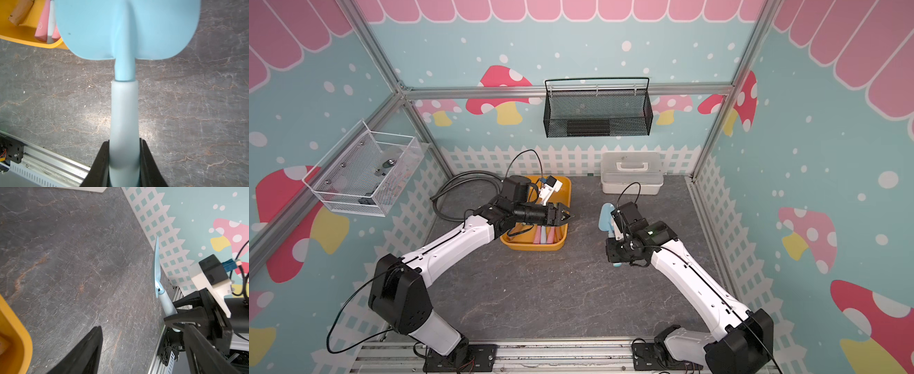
**How far does the yellow-orange box located at 12,320 sit from the gripper fingertips?**
179 mm

